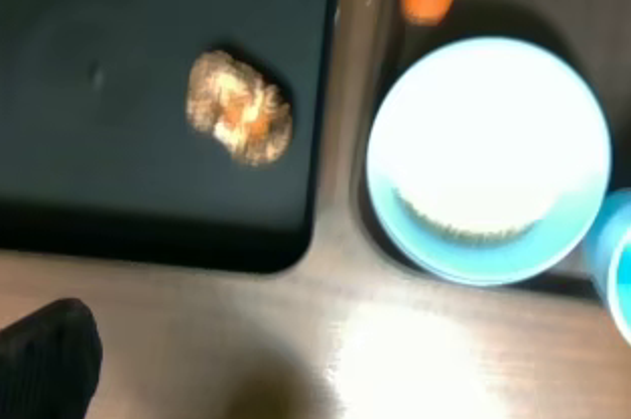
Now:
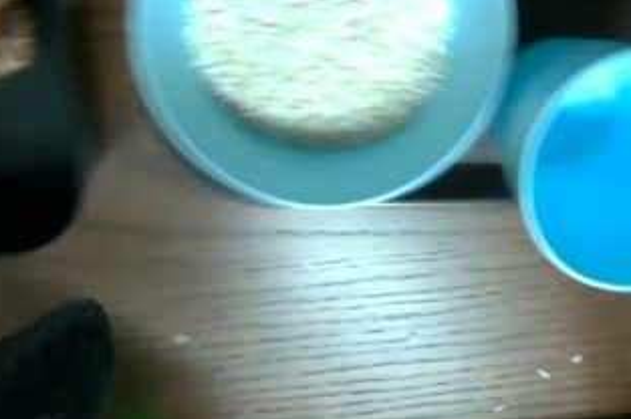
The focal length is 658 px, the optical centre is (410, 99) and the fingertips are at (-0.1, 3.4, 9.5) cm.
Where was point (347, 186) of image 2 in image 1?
[478, 270]
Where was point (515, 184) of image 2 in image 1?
[602, 279]
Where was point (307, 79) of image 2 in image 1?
[462, 196]
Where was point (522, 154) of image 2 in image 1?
[611, 260]
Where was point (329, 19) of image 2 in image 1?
[484, 157]
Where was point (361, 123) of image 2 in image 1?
[492, 231]
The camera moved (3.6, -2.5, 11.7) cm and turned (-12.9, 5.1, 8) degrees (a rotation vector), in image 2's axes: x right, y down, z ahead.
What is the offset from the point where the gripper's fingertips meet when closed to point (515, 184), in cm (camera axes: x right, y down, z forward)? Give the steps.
In image 1: (602, 279)
Lens distortion: small
With the camera's turn undone = (602, 279) rotated by (12.9, -5.1, -8) degrees = (547, 102)
Parallax in y = 102 − 184 = -82 px
Pixels from centre = 102 − 99 = 3 px
Depth = (focal length × move down − pixels from centre × move ahead) / parallax = (658 × (-2.5) − 3 × 11.7) / (-82) = (-1645 − 35.1) / (-82) = -1680.1 / (-82) = 20.5 cm
Right of the camera = (x − centre x) × depth / focal length = (515 − 410) × 20.5 / 658 = 3.3 cm
Down from the camera = (y − centre y) × depth / focal length = (184 − 99) × 20.5 / 658 = 2.6 cm
From the fingertips = (right, down, depth) − fingertips = (3.3, 2.6, 20.5) − (-0.1, 3.4, 9.5) = (3.4, -0.8, 11.0) cm
Between the fingers? no
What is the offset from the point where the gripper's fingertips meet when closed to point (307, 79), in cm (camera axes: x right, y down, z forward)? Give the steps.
In image 1: (462, 196)
Lens distortion: small
With the camera's turn undone = (462, 196) rotated by (12.9, -5.1, -8) degrees = (406, 43)
Parallax in x = 406 − 307 = 99 px
Pixels from centre = 406 − 410 = -4 px
Depth = (focal length × move right − pixels from centre × move ahead) / parallax = (658 × 3.6 − (-4) × 11.7) / 99 = (2368.8 − (-46.8)) / 99 = 2415.6 / 99 = 24.4 cm
Right of the camera = (x − centre x) × depth / focal length = (307 − 410) × 24.4 / 658 = -3.8 cm
Down from the camera = (y − centre y) × depth / focal length = (79 − 99) × 24.4 / 658 = -0.7 cm
From the fingertips = (right, down, depth) − fingertips = (-3.8, -0.7, 24.4) − (-0.1, 3.4, 9.5) = (-3.7, -4.1, 14.9) cm
Between the fingers? no
